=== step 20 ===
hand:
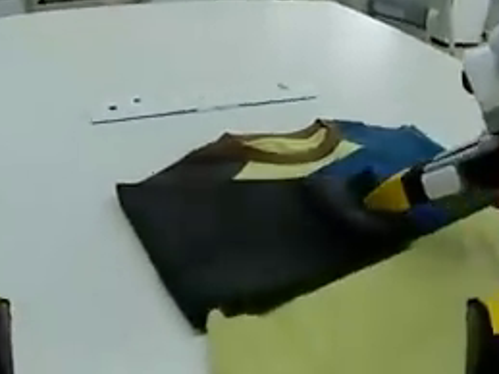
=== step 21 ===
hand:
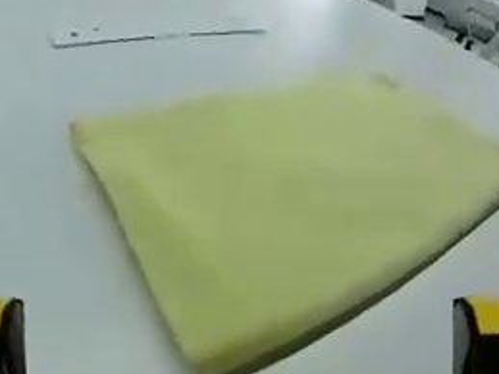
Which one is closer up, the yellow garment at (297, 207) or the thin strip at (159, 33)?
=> the yellow garment
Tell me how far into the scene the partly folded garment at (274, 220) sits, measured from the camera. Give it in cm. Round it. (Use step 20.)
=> approximately 32cm
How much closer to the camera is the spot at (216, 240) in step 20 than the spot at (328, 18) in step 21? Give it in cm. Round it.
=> 37cm
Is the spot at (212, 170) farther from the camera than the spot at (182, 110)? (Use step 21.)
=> no
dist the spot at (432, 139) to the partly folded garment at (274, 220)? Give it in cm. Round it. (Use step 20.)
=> approximately 26cm
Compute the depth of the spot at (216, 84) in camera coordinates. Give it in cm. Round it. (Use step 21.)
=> approximately 40cm
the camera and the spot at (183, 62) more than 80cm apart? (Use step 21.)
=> no
